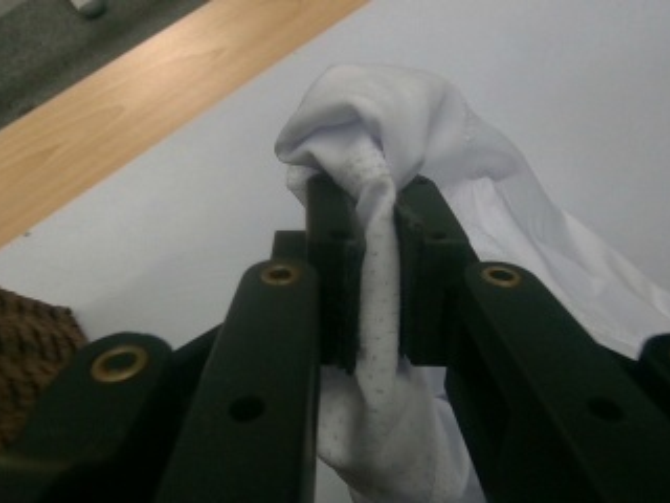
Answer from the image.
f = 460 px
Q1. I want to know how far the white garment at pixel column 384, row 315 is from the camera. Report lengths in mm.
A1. 84 millimetres

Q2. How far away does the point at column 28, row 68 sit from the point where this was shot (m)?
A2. 1.156 metres

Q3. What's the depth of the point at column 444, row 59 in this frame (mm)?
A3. 293 millimetres

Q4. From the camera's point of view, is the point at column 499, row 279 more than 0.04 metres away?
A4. yes

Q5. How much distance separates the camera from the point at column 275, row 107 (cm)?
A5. 28.7 centimetres

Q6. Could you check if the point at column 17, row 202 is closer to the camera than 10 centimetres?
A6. no

